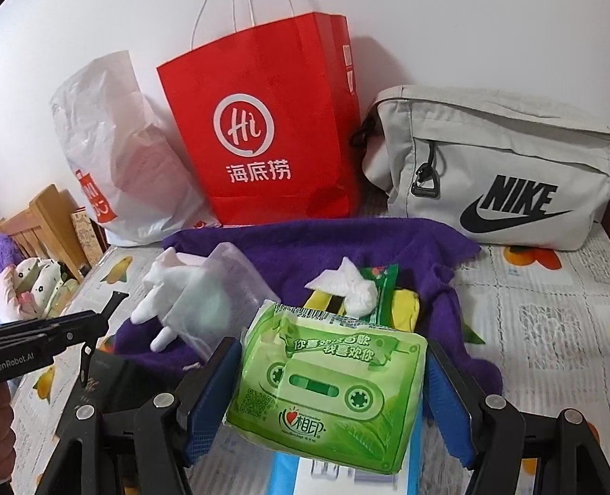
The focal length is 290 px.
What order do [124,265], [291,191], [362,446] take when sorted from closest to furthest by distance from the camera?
[362,446] < [291,191] < [124,265]

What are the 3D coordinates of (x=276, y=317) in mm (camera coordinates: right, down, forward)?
(-11, 26, 108)

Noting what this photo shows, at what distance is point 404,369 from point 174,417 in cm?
7.4

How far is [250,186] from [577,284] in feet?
1.46

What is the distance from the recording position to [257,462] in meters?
0.19

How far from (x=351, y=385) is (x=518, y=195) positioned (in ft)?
0.95

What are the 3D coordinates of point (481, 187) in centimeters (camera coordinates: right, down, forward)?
(18.7, -6.8, 26.7)

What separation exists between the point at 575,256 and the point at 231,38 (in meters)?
0.50

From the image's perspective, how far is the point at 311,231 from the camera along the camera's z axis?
354 millimetres

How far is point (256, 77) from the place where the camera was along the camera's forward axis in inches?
11.27

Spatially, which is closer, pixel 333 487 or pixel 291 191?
pixel 333 487

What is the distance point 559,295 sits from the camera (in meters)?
0.23

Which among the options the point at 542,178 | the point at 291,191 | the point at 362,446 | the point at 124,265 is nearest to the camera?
the point at 362,446

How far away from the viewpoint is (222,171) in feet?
1.29

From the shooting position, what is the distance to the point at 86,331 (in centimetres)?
17.3

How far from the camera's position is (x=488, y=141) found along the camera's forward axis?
0.815ft

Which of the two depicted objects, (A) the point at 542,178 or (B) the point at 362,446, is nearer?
(B) the point at 362,446

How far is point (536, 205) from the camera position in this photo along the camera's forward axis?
0.814 feet

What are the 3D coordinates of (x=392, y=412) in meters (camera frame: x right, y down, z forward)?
(0.028, 0.054, 0.081)

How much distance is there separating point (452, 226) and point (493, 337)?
0.449ft

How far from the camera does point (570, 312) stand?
0.690 feet

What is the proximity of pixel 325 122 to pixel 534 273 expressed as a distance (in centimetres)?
30.0
